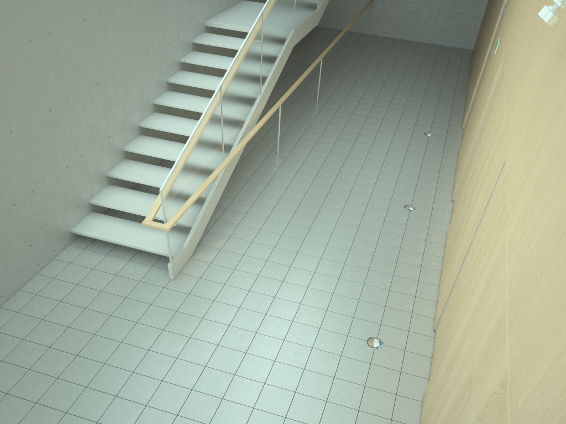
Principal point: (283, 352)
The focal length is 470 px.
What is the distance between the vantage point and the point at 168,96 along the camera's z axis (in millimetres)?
7194

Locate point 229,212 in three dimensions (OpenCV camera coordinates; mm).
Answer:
(-778, -2046, 6847)

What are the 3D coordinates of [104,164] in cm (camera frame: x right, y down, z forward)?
(-242, -255, 635)

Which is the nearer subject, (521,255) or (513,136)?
(521,255)

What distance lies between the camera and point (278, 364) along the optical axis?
492 cm

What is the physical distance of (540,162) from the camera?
2719mm

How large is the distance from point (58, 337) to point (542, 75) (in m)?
4.89

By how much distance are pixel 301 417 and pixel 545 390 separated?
9.43 ft

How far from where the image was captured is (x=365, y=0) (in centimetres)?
1324

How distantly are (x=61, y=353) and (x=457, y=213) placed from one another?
5.11 m

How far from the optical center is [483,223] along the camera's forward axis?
424 centimetres

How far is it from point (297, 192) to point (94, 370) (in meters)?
4.30

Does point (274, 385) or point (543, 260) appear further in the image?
point (274, 385)

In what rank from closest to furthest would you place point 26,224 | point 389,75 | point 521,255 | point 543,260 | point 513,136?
point 543,260
point 521,255
point 513,136
point 26,224
point 389,75

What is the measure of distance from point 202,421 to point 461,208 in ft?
13.7

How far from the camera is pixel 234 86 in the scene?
601 centimetres

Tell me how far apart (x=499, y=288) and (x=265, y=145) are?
6660mm

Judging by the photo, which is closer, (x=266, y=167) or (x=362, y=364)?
(x=362, y=364)

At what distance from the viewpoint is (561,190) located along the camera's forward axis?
2.21m

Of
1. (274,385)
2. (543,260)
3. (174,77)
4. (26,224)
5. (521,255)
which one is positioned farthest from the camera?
(174,77)

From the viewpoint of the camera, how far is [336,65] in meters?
11.6

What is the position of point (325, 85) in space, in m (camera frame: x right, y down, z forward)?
(0.97, -6.05, 10.64)

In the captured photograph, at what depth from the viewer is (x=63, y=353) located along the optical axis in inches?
191
